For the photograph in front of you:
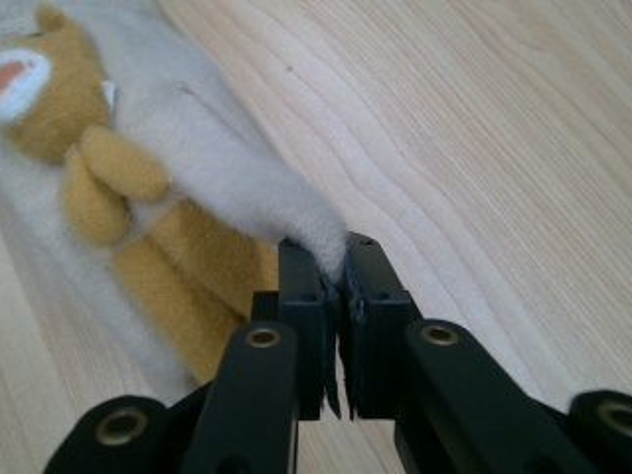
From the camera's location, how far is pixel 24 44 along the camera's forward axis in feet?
0.420

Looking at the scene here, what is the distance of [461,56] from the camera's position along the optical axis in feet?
0.738

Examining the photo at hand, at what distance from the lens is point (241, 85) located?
209 mm

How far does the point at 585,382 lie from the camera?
178 mm

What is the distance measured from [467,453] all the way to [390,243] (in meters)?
0.140

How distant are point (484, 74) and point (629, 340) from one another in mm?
138

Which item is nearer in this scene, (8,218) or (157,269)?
(157,269)

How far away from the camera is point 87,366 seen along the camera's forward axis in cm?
16.2

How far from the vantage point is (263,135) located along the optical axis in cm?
20.1

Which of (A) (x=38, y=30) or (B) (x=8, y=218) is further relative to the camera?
(B) (x=8, y=218)

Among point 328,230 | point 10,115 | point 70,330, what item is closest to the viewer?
point 328,230

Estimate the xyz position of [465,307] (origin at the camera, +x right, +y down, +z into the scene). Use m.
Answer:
(0.062, 0.029, 0.183)

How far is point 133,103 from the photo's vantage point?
0.125 m

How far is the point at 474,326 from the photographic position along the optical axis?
0.594 feet

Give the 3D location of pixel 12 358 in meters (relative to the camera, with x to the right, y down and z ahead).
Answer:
(-0.119, 0.048, 0.161)

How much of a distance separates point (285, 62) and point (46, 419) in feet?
0.621

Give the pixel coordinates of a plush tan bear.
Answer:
[60,119]
